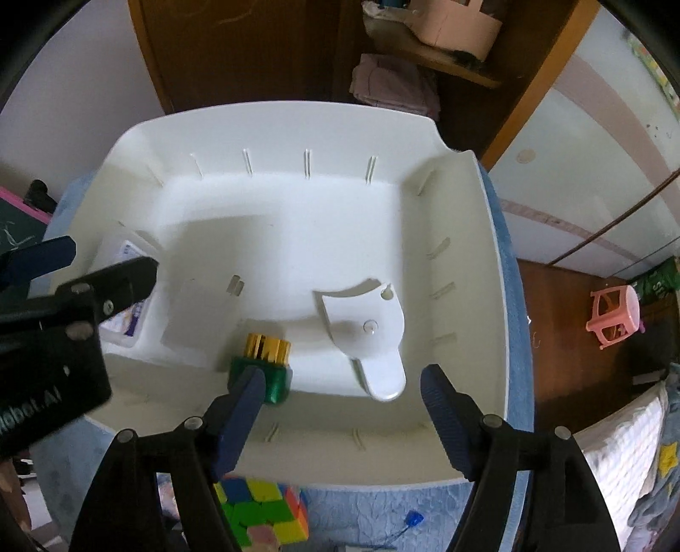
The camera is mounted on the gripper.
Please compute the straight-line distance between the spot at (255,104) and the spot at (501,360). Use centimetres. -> 23.8 cm
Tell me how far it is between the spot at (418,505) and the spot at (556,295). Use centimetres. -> 133.1 cm
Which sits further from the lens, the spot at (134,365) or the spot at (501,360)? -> The spot at (134,365)
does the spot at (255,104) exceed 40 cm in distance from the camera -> No
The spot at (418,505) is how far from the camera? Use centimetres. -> 16.1 cm
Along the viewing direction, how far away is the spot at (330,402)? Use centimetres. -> 18.1 cm
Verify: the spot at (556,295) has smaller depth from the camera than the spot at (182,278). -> No
